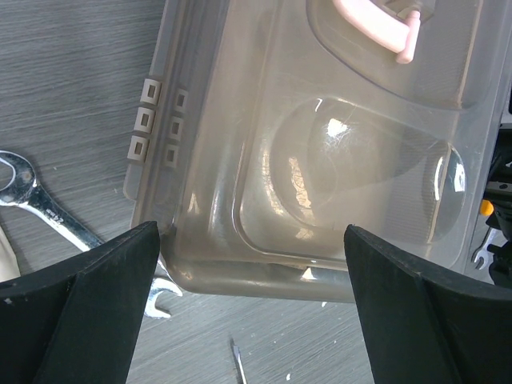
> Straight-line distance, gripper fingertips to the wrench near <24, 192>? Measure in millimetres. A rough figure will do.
241 millimetres.
